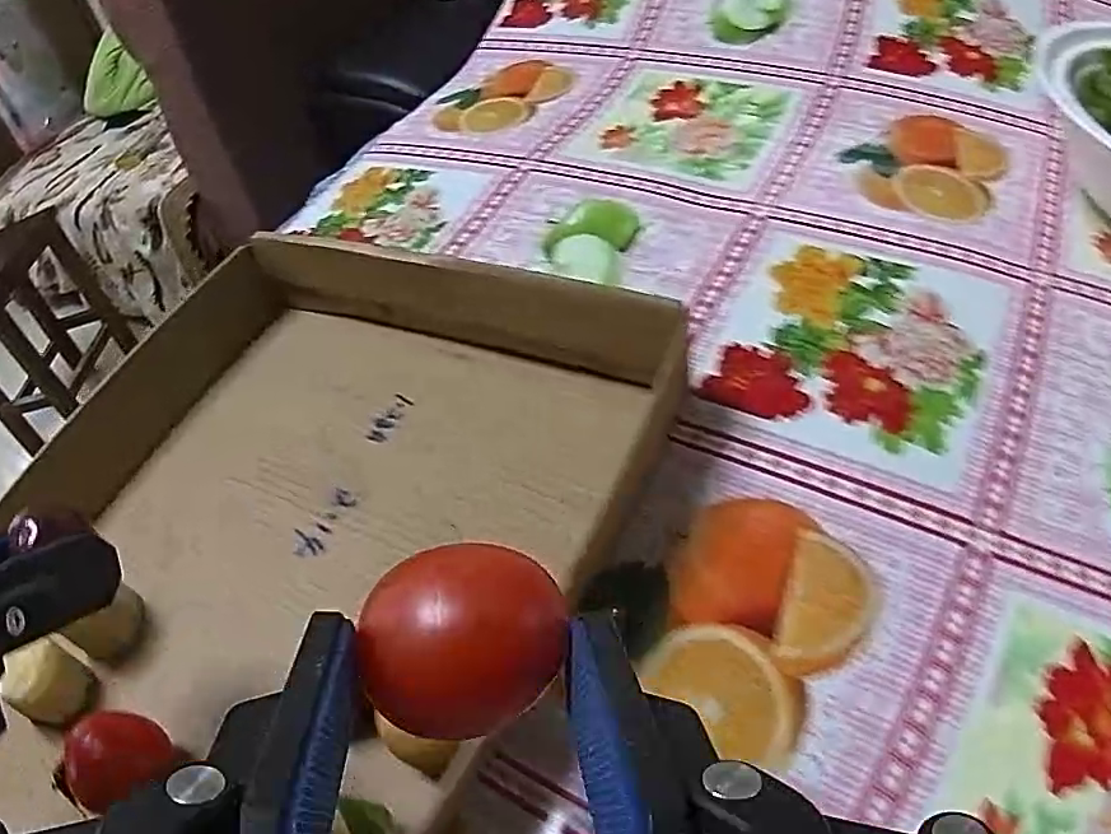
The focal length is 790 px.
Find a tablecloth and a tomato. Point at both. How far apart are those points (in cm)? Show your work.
Tablecloth: pixel (1009, 373), depth ≈ 21.4 cm
Tomato: pixel (462, 641), depth ≈ 11.5 cm
Offset across the image ≈ 19.1 cm
Depth offset = 21.4 − 11.5 = 9.9 cm
Distance = √(offset across the image² + depth offset²) = √(19.1² + 9.9²) = 21.5 cm
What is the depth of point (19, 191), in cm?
208.4
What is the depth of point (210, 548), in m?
0.265
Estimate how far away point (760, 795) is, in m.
0.075
